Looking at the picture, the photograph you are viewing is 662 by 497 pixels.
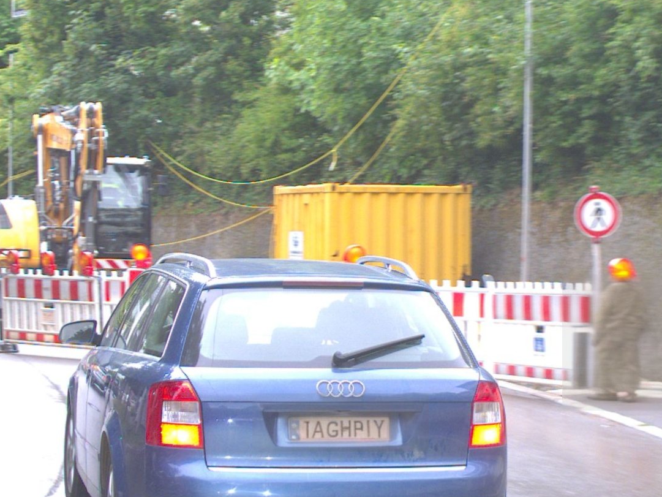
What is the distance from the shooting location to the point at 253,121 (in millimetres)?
42863

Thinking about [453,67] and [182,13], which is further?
[182,13]

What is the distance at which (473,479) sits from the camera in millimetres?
8143

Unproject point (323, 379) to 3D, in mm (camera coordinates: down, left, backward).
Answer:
(500, 27, -8101)

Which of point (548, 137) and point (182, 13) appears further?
point (182, 13)

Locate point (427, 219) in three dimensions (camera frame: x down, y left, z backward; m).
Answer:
(-0.41, -1.38, -29.98)

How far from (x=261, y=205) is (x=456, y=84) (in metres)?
11.8

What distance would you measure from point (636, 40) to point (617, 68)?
81 centimetres

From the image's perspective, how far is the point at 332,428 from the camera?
7998 millimetres

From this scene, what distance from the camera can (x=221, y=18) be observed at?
43.8 meters

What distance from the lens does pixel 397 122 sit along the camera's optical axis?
35.6 metres

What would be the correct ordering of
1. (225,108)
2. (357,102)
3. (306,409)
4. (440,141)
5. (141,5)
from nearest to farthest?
(306,409)
(440,141)
(357,102)
(225,108)
(141,5)

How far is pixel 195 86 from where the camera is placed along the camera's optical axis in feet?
158

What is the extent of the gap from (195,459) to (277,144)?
108ft

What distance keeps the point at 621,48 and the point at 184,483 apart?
63.6 ft

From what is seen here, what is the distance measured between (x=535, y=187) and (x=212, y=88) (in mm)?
14242

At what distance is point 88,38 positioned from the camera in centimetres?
4593

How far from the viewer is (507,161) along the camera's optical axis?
105 ft

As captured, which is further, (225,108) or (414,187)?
(225,108)

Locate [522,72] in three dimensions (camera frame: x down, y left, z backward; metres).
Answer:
(-2.49, -2.72, -29.82)

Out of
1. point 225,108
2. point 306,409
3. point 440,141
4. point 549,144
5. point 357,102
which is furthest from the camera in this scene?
point 225,108

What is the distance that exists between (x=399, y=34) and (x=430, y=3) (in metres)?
2.03

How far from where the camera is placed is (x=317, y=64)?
39.5 metres
